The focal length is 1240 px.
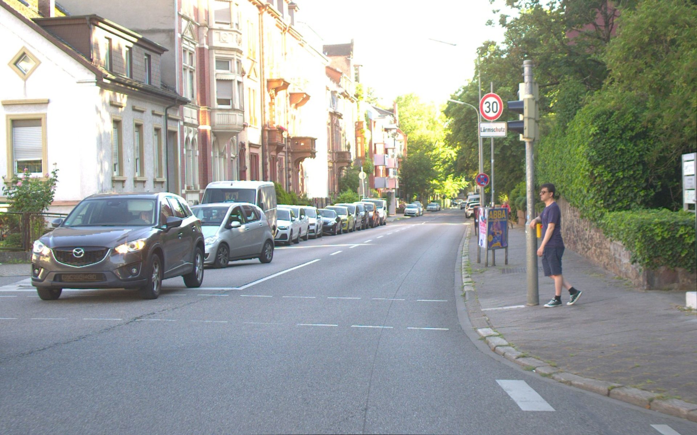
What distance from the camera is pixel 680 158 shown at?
2223cm

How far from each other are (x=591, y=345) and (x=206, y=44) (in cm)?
4562

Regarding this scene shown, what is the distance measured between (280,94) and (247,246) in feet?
156

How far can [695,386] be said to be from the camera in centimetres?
991

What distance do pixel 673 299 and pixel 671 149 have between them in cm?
578

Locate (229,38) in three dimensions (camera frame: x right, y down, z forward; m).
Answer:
(-5.52, -8.19, 58.67)

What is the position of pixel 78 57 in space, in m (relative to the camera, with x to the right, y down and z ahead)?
(-8.91, -5.16, 41.48)

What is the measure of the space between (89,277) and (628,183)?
9895 millimetres

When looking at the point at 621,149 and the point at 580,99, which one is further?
the point at 580,99

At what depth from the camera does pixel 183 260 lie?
20066mm

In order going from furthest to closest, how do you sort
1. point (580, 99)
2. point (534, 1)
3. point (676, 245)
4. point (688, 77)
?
point (534, 1) > point (580, 99) > point (688, 77) > point (676, 245)

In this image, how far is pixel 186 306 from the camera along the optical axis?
17775 mm

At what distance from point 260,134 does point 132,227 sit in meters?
50.5

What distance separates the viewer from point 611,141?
22278mm

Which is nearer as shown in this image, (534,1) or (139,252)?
(139,252)

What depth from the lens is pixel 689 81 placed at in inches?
866

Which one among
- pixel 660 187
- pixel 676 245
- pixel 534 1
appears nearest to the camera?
pixel 676 245

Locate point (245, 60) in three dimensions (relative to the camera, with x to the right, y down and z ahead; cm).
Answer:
(-478, -724, 5934)

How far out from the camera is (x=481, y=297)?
1960cm

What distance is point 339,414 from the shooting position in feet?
29.5

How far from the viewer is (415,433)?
828 centimetres

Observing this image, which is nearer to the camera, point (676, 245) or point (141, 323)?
point (141, 323)

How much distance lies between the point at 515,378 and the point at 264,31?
2465 inches
